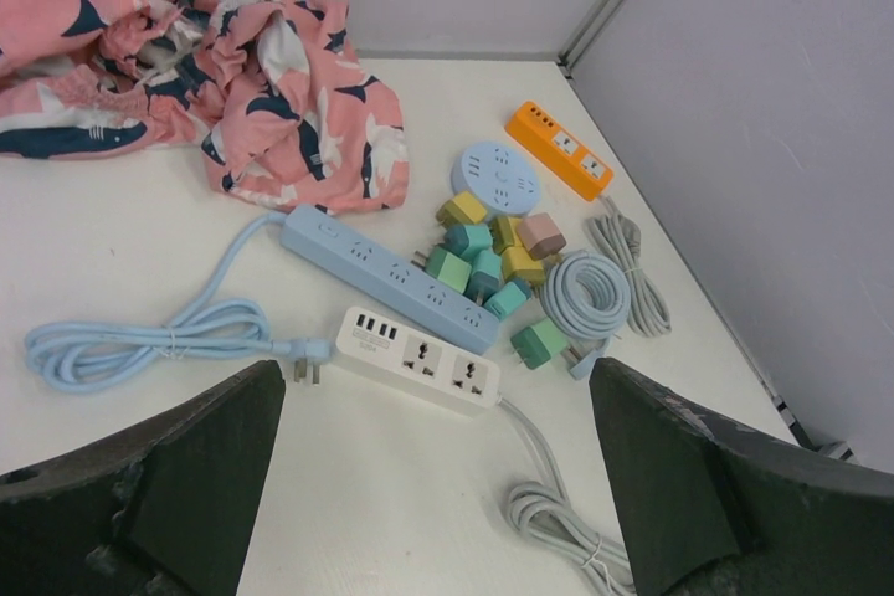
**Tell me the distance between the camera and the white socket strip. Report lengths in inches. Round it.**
The white socket strip sits about 19 in away.

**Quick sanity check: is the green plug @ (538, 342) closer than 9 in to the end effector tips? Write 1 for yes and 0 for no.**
0

